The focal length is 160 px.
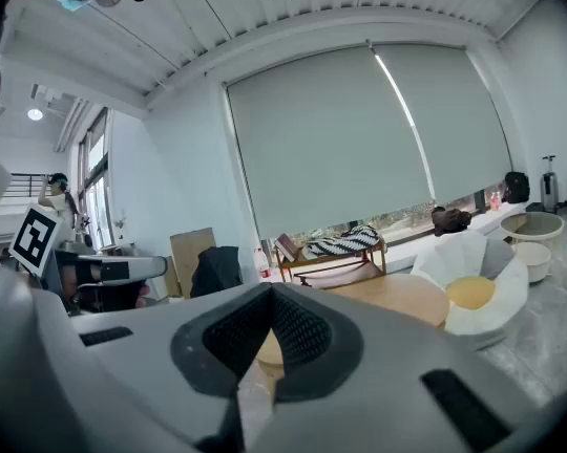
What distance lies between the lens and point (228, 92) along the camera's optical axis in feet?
4.465

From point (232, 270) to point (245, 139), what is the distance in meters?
1.246

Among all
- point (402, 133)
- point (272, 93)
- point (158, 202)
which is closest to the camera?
point (402, 133)

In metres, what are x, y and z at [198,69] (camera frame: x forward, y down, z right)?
(1.112, -1.723, -0.924)

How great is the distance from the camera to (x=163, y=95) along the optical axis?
126.2 cm

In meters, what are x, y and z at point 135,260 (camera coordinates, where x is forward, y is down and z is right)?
(0.132, 0.042, -0.157)

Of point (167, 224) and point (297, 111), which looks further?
point (167, 224)

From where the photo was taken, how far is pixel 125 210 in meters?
1.724

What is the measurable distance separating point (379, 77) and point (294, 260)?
191.1cm

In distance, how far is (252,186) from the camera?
4.931ft

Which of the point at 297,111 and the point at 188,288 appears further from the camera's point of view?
the point at 188,288

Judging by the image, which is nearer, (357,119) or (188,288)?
(357,119)

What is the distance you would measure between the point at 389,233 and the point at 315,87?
1.686 meters

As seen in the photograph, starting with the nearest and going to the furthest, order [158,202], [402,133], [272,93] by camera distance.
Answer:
[402,133] < [272,93] < [158,202]

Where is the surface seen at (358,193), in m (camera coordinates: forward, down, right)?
(1.322, -0.280, 0.667)

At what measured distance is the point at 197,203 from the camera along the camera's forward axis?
56.43 inches

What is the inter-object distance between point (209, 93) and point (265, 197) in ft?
4.220

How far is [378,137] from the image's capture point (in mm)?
1192

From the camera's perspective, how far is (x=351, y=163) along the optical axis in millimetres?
1285

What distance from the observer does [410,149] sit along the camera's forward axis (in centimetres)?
115.1

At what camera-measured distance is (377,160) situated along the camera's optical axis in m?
1.236

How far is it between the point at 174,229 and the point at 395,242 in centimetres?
231.2

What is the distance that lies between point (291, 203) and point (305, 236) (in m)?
0.546
